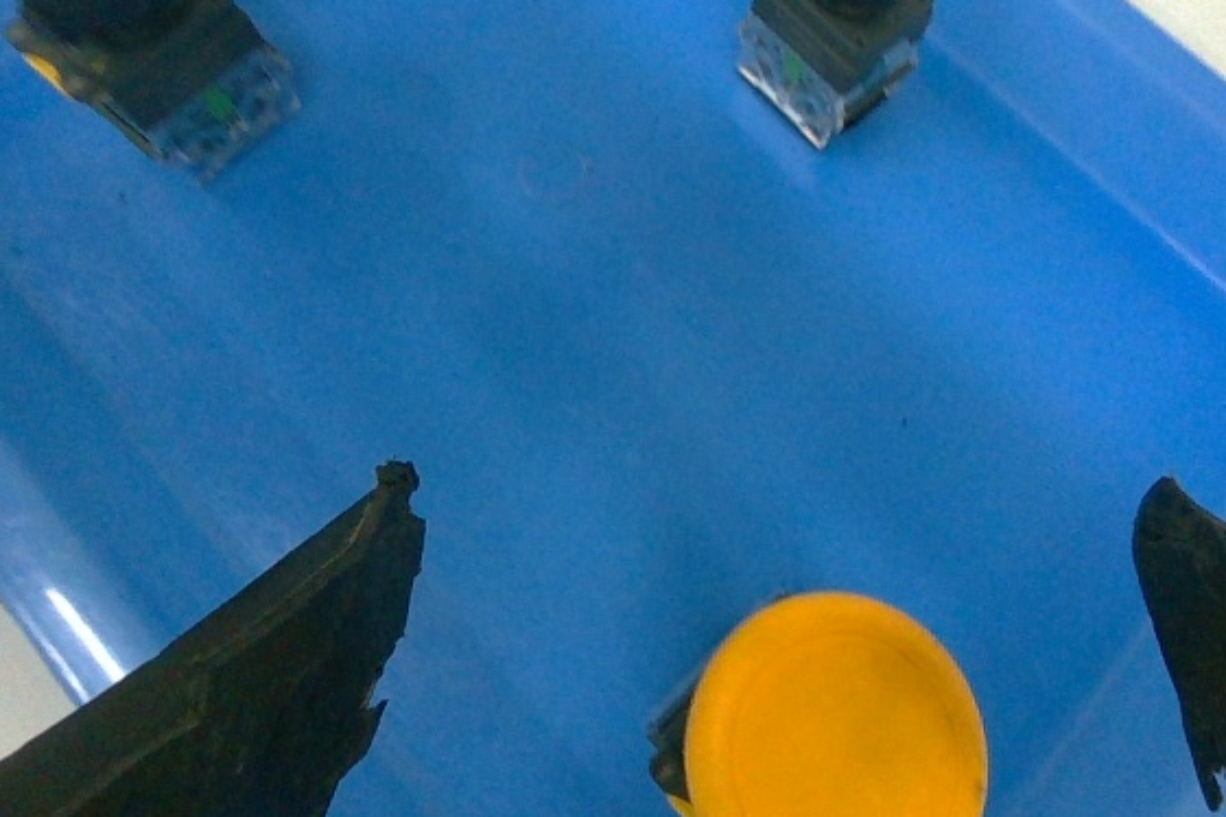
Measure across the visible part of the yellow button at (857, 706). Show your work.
Physical size ≈ 3.6 cm
Opposite edges: (691, 706), (975, 706)
Size in pixels = 975 - 691 = 284 px
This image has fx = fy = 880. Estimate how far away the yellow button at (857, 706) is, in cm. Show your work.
Depth = focal length · physical size / size in pixels = 880 · 3.6 / 284 = 11.2 cm
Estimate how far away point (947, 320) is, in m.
0.214
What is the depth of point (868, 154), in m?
0.228
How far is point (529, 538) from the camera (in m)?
0.185
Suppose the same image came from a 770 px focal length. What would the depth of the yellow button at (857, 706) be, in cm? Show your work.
Depth = focal length · physical size / size in pixels = 770 · 3.6 / 284 = 9.8 cm
